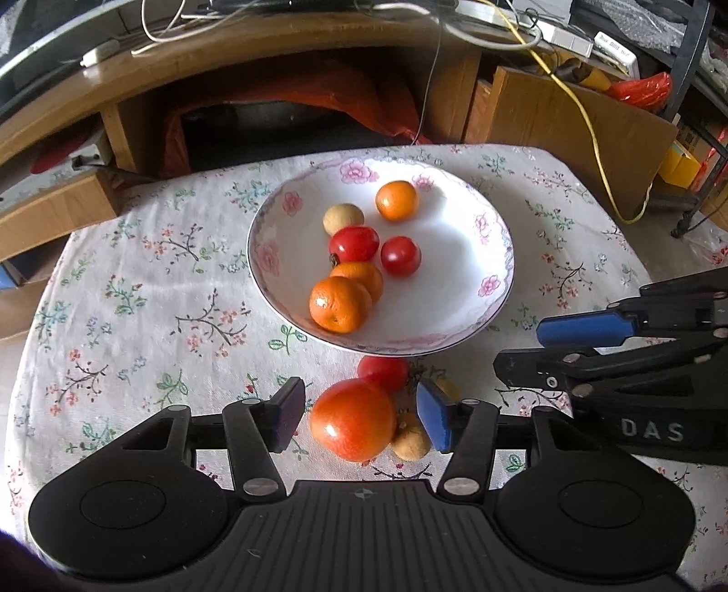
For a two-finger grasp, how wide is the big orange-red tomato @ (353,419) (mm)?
Approximately 41 mm.

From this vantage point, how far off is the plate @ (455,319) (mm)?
205 mm from the camera.

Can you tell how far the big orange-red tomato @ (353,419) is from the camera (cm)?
Depth: 14.9 cm.

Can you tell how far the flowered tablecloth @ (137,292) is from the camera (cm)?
22.1 cm.

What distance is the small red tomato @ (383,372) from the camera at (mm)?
Its depth is about 183 mm.

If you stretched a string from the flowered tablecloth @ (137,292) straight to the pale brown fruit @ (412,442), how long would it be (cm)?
It's about 22.3 cm.

